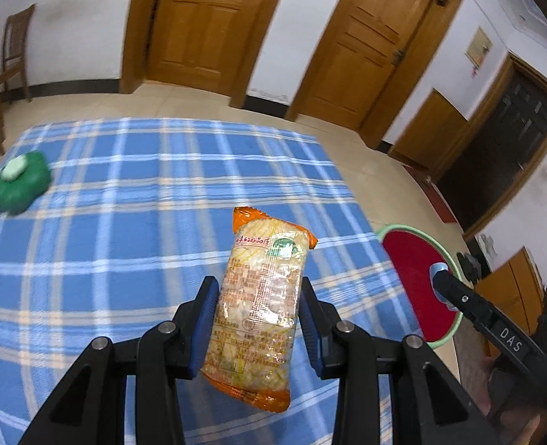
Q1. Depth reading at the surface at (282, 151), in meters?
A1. 0.362

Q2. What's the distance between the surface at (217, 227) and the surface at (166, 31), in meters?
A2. 1.945

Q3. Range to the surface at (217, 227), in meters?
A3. 0.232

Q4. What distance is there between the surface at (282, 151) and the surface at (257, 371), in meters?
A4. 0.328

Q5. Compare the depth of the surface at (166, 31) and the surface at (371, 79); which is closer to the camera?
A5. surface at (166, 31)

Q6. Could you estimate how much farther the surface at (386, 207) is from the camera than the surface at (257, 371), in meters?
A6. 1.389

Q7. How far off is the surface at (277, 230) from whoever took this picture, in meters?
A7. 0.122

